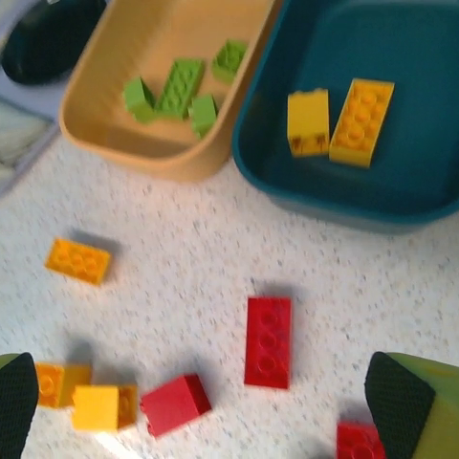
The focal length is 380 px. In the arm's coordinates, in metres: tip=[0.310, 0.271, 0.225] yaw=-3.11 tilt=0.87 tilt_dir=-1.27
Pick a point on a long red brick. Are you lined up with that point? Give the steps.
Long red brick: at (268, 341)
Where the gripper would land if it went straight down: (283, 375)
Error right in the image ≈ -0.008 m
Error up in the image ≈ 0.023 m
Image right, in the arm's axes = (cos(yaw), sin(yaw)) = (cos(-3.11), sin(-3.11)) = (-1.000, -0.032)
Image up, in the arm's axes = (-sin(yaw), cos(yaw)) = (0.032, -1.000)
Move = error right * image right + error up * image up = -0.008 * (-1.000, -0.032) + 0.023 * (0.032, -1.000) = (0.009, -0.023) m
Goal = tip + move = (0.310, 0.271) + (0.009, -0.023) = (0.319, 0.248) m
Length of the move = sqrt(0.009^2 + (-0.023)^2) = 0.025 m
Lined up (within 0.02 m)? 0.025 >= 0.02, so no
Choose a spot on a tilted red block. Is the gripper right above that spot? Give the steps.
Tilted red block: at (172, 404)
Where the gripper would land if it went straight down: (283, 375)
Error right in the image ≈ -0.079 m
Error up in the image ≈ -0.019 m
Image right, in the arm's axes = (cos(yaw), sin(yaw)) = (cos(-3.11), sin(-3.11)) = (-1.000, -0.032)
Image up, in the arm's axes = (-sin(yaw), cos(yaw)) = (0.032, -1.000)
Move = error right * image right + error up * image up = -0.079 * (-1.000, -0.032) + (-0.019) * (0.032, -1.000) = (0.078, 0.022) m
Goal = tip + move = (0.310, 0.271) + (0.078, 0.022) = (0.388, 0.293) m
Length of the move = sqrt(0.078^2 + 0.022^2) = 0.081 m
Lined up (within 0.02 m)? 0.081 >= 0.02, so no
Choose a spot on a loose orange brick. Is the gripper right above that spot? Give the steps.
Loose orange brick: at (79, 261)
Where the gripper would land if it went straight down: (283, 375)
Error right in the image ≈ -0.173 m
Error up in the image ≈ 0.100 m
Image right, in the arm's axes = (cos(yaw), sin(yaw)) = (cos(-3.11), sin(-3.11)) = (-1.000, -0.032)
Image up, in the arm's axes = (-sin(yaw), cos(yaw)) = (0.032, -1.000)
Move = error right * image right + error up * image up = -0.173 * (-1.000, -0.032) + 0.100 * (0.032, -1.000) = (0.176, -0.094) m
Goal = tip + move = (0.310, 0.271) + (0.176, -0.094) = (0.486, 0.177) m
Length of the move = sqrt(0.176^2 + (-0.094)^2) = 0.200 m
Lined up (within 0.02 m)? 0.200 >= 0.02, so no
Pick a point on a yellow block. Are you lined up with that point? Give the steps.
Yellow block: at (97, 406)
Where the gripper would land if it went straight down: (283, 375)
Error right in the image ≈ -0.140 m
Error up in the image ≈ -0.021 m
Image right, in the arm's axes = (cos(yaw), sin(yaw)) = (cos(-3.11), sin(-3.11)) = (-1.000, -0.032)
Image up, in the arm's axes = (-sin(yaw), cos(yaw)) = (0.032, -1.000)
Move = error right * image right + error up * image up = -0.140 * (-1.000, -0.032) + (-0.021) * (0.032, -1.000) = (0.139, 0.025) m
Goal = tip + move = (0.310, 0.271) + (0.139, 0.025) = (0.449, 0.296) m
Length of the move = sqrt(0.139^2 + 0.025^2) = 0.141 m
Lined up (within 0.02 m)? 0.141 >= 0.02, so no
